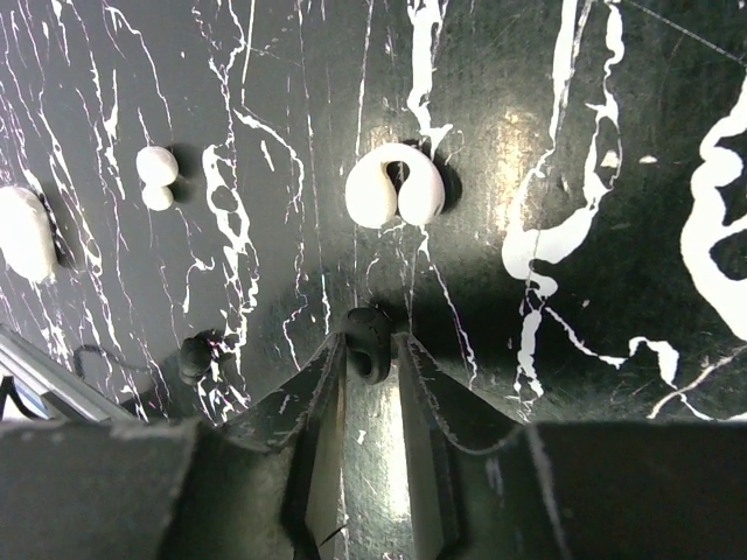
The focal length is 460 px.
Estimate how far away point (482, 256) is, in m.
0.125
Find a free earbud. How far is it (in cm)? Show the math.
Position in the image: (371, 203)
Opposite edges: (346, 188), (441, 181)
Apparent size = √((441 − 346)² + (188 − 181)²) = 95 px
True size ≈ 2.7 cm
Depth = focal length × true size / apparent size = 460 × 2.7 / 95 = 13.1 cm
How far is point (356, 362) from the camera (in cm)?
15.0
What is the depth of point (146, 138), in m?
0.207
